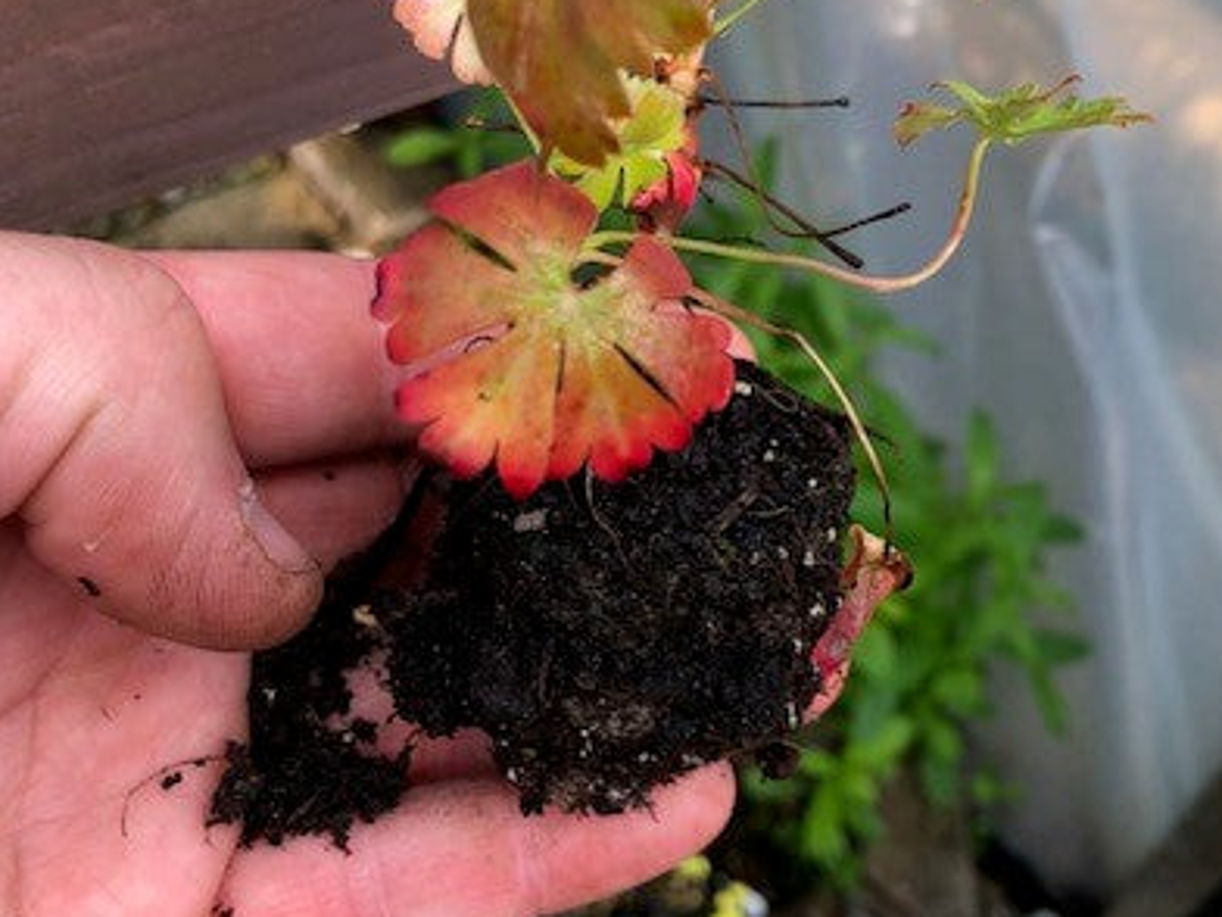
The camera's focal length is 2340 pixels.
Prompt: What's the z-distance of the soil crumb from the camera (inches)?
Response: About 10.6 inches.

